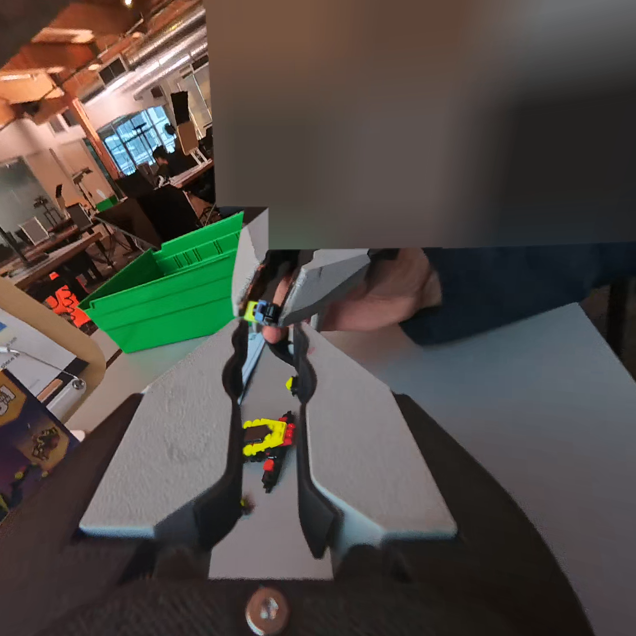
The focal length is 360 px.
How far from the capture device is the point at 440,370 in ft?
0.972

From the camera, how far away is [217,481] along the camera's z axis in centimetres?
6.6

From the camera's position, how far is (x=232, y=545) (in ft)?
0.710

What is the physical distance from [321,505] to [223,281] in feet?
1.301

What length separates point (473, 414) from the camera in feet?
0.824

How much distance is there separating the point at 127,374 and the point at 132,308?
0.096 m

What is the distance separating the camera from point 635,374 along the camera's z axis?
1.075 meters

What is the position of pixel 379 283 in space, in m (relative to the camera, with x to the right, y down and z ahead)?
(0.039, -0.022, 0.259)

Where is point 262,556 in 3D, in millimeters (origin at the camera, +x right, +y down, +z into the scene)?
(-35, 146, 205)

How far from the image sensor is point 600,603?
151 millimetres

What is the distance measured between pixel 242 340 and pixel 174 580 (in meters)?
0.079

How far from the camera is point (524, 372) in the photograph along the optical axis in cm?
26.8

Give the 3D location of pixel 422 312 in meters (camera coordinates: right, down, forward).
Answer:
(0.083, -0.003, 0.314)

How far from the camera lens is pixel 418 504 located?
0.067 meters

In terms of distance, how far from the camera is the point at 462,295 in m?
0.307
